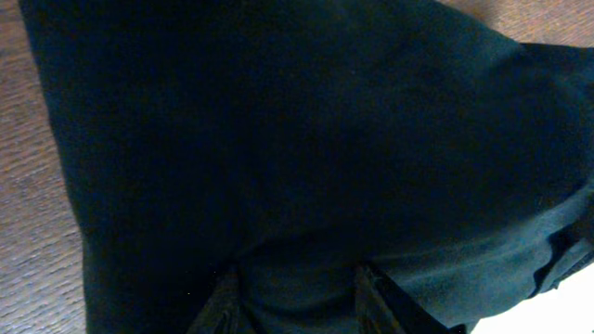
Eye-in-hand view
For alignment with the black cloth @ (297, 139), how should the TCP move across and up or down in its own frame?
Right: 0.1 centimetres, up: 3.5 centimetres.

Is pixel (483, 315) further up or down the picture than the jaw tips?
Down.

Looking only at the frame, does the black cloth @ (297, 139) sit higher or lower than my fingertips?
Higher.

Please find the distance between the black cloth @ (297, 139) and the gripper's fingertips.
About 4.5 centimetres.

